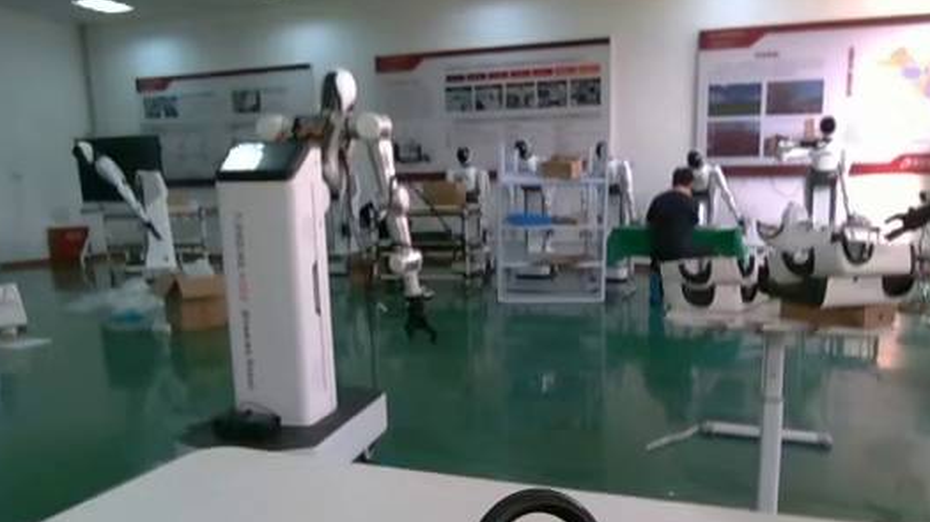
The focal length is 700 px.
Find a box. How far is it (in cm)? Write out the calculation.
Pixel: (193, 303)
Endpoints: (188, 276), (188, 330)
Span in pixels = 330 - 276 = 54 px
True span ≈ 40.2 cm
Distance = focal length × true span / span in pixels = 700 × 40.2 / 54 = 521.1 cm
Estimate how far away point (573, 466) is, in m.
2.73
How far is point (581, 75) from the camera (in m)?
6.71
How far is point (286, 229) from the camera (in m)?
2.21
